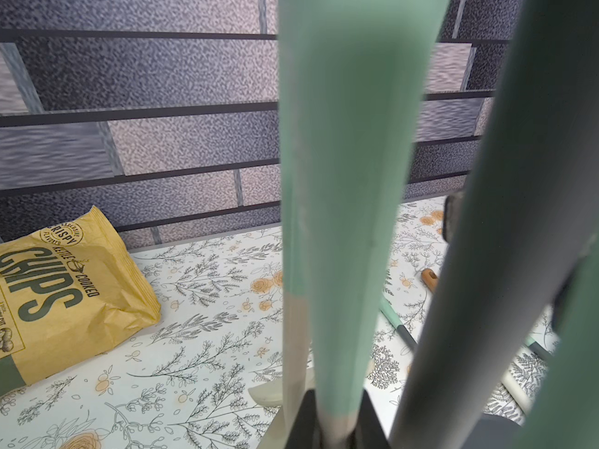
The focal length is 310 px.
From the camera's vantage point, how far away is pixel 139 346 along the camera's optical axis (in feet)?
1.337

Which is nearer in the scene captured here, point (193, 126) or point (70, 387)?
point (70, 387)

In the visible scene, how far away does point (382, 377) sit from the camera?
36.4 centimetres

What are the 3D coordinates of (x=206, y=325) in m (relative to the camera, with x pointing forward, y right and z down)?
(0.429, -0.121, 0.127)

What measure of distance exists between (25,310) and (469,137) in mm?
802

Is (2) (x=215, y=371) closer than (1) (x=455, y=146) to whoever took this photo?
Yes

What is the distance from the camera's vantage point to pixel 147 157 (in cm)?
50.9

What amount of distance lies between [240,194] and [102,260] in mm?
232

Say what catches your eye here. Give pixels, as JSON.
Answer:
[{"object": "hanging spatula", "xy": [343, 193]}]

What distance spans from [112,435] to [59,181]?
34.4 centimetres

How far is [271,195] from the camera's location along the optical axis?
610 mm

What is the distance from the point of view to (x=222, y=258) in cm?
53.2

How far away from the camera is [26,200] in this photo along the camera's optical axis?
496mm

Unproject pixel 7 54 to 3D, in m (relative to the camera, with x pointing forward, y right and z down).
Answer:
(0.405, -0.338, -0.187)

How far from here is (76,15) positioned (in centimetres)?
40.1

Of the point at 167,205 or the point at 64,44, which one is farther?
the point at 167,205

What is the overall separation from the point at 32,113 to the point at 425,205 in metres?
0.664

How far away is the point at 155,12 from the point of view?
0.418 m
